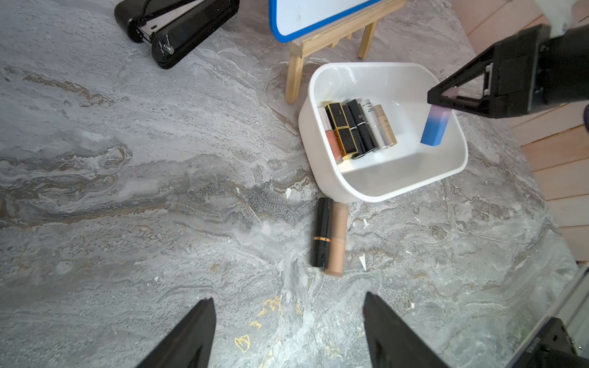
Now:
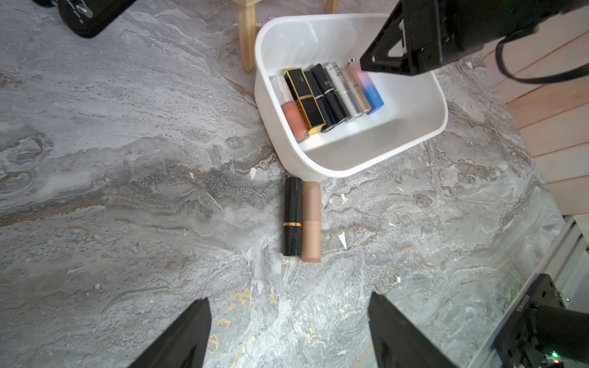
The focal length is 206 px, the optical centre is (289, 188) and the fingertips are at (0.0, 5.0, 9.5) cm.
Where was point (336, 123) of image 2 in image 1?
[365, 152]
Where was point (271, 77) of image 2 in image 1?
[317, 108]
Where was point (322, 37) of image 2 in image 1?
[360, 79]
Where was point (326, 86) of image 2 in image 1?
[360, 120]
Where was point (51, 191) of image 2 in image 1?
[128, 193]
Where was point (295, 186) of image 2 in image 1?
[327, 205]
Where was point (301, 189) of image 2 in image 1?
[331, 209]
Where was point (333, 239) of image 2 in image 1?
[355, 259]
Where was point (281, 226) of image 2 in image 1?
[310, 242]
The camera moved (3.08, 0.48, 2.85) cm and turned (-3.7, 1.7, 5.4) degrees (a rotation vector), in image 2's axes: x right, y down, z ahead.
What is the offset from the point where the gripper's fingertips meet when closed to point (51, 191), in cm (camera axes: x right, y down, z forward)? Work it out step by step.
Match in image 1: (128, 193)
Lens distortion: small
Corrected for the turn = (128, 193) rotated by (3.7, -1.7, -5.4) degrees = (119, 195)
Parallax in x = 119 - 51 = 68 px
Pixels from centre = 119 - 289 = -170 px
Depth = (focal length * move right - pixels from centre * move ahead) / parallax = (206 * 3.08 - (-170) * 2.85) / 68 = (634.48 - (-484.5)) / 68 = 1118.98 / 68 = 16.5 cm
Right of the camera = (x - centre x) * depth / focal length = (51 - 289) * 16.5 / 206 = -19.1 cm
Down from the camera = (y - centre y) * depth / focal length = (191 - 188) * 16.5 / 206 = 0.2 cm
From the fingertips = (right, down, depth) - fingertips = (-19.1, 0.2, 16.5) - (0.0, 5.0, 9.5) = (-19.1, -4.8, 7.0) cm
Would the fingertips close on that exact spot? no
